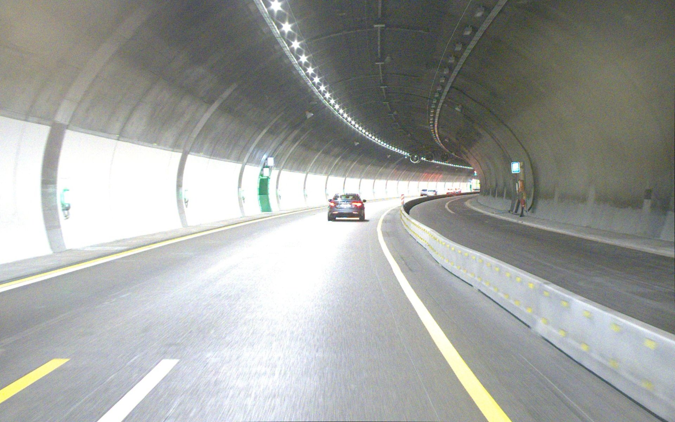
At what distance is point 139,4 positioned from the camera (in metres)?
27.5

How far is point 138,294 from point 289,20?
25.1 m

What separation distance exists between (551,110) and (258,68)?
14339 mm

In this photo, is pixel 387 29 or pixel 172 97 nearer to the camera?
pixel 172 97

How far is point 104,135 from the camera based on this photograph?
109ft

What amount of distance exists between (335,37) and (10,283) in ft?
106

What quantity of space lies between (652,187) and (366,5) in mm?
11867

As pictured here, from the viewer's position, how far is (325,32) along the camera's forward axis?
47.5 meters

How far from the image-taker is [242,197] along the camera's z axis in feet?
217

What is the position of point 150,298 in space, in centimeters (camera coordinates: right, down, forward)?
(-263, 129, 1717)

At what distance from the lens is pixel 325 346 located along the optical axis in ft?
38.8

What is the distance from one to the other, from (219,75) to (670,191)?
16.2 metres

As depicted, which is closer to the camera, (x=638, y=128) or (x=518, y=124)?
(x=638, y=128)

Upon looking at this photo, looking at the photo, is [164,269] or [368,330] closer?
[368,330]

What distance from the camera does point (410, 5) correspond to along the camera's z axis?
4303 centimetres

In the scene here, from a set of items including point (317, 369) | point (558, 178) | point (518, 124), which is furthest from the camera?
point (518, 124)

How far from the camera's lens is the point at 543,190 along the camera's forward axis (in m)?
69.2

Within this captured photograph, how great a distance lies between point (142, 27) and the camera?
29.4 metres

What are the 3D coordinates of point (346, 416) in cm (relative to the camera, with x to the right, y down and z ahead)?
(8, 141, 816)

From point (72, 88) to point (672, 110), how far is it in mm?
17418

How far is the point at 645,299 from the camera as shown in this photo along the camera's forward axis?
17544mm

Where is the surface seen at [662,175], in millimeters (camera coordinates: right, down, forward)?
(10477, -989, 38575)

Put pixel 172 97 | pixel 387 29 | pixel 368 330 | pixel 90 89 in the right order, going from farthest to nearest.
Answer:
pixel 387 29
pixel 172 97
pixel 90 89
pixel 368 330
